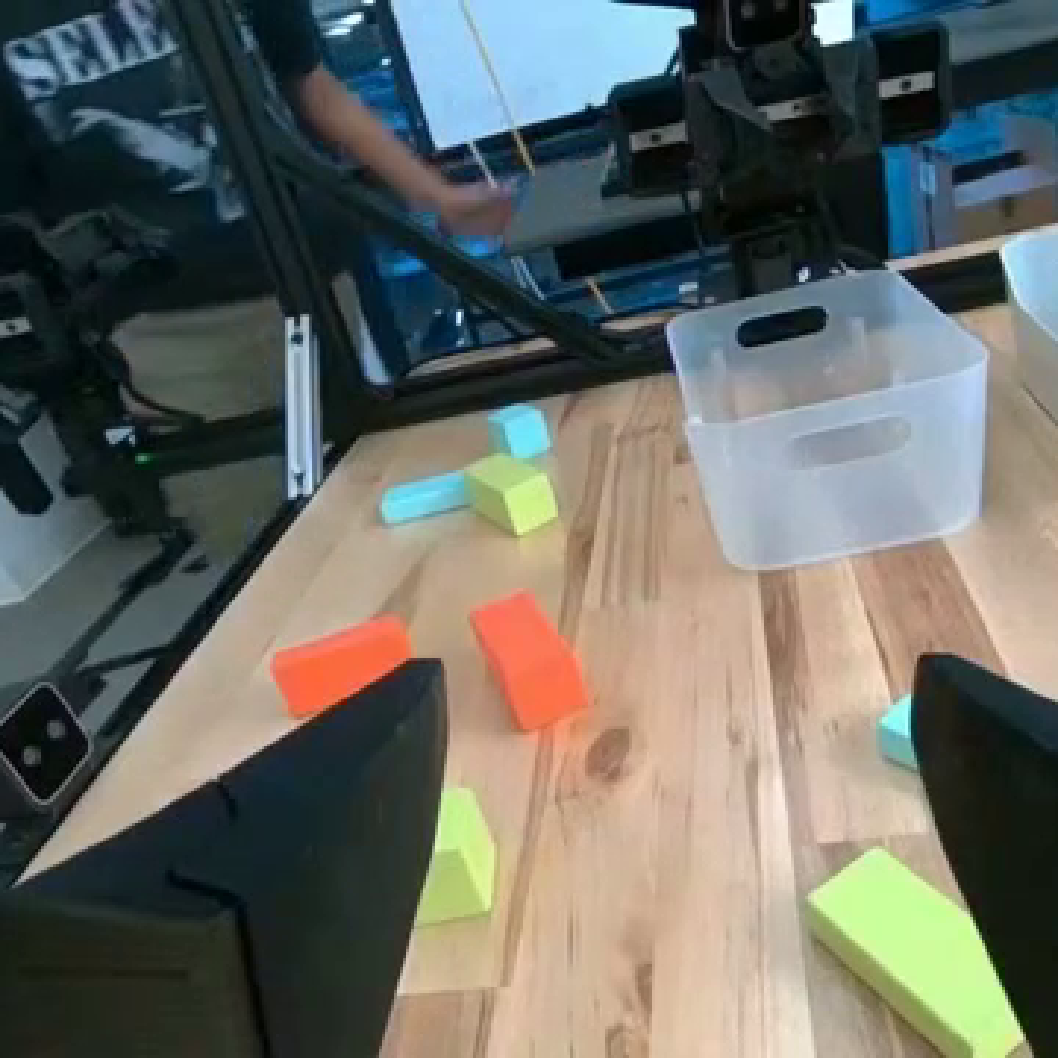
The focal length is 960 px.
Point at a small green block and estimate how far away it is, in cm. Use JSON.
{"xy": [459, 880], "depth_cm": 31.2}
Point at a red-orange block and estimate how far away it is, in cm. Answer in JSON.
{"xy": [324, 671], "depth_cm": 44.0}
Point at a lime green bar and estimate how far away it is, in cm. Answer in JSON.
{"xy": [891, 927], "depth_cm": 26.0}
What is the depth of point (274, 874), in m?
0.062
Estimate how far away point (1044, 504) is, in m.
0.456
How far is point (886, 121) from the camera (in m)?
0.540
